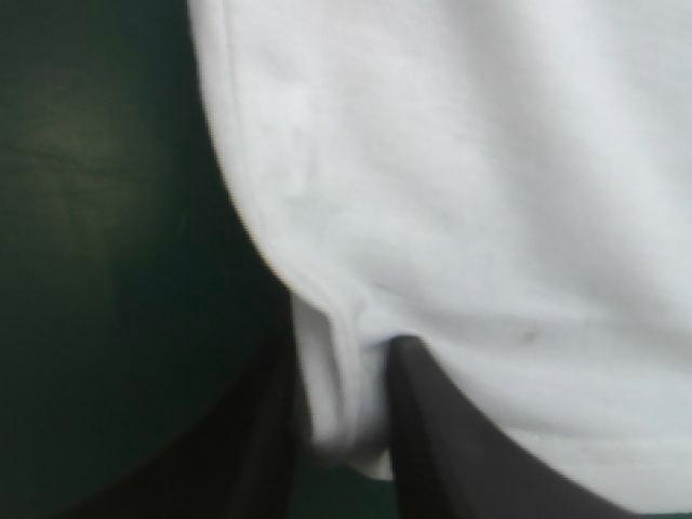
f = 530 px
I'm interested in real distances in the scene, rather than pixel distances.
How much distance lies between point [55, 130] and point [124, 390], point to point?
0.060 metres.
Distance of point [55, 130] from the lens?
0.106 metres.
Which of these two is further from the camera: point [124, 390], point [75, 81]?
Point [124, 390].
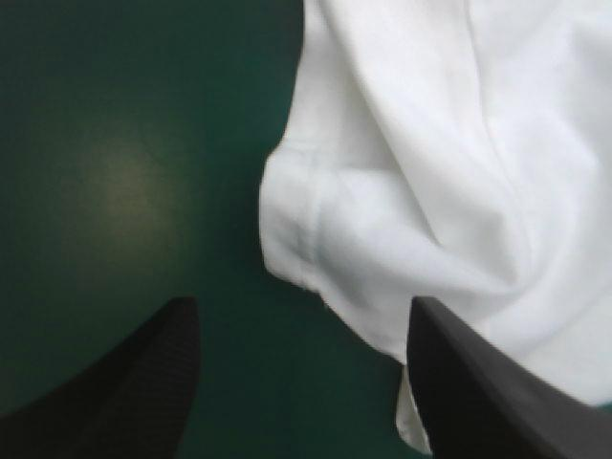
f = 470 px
How much distance lies between point [284, 231] and point [45, 163], point to point?
0.105 metres.
Distance of point [542, 64] from the lens?
0.185 metres.
Which of these two is further from the camera: point [35, 444], point [461, 276]?
Point [461, 276].
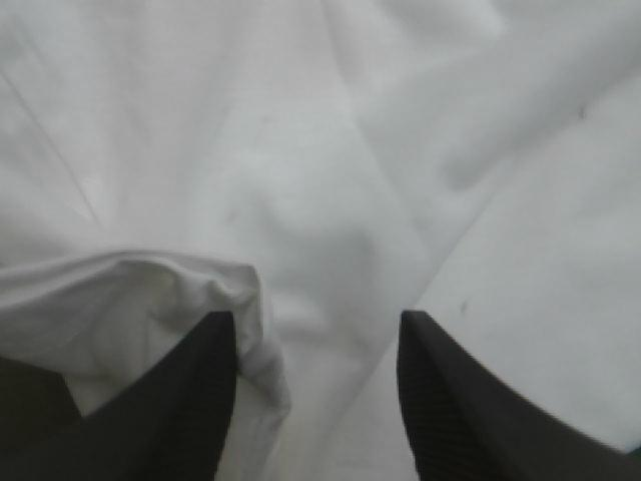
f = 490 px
How much distance lies between point [285, 278] and point [339, 90], point to point?
0.066 metres.
Distance of point [339, 90] from the lens?
0.168 metres.
Which of these two is further from the camera: point [139, 386], point [505, 38]?
Point [505, 38].
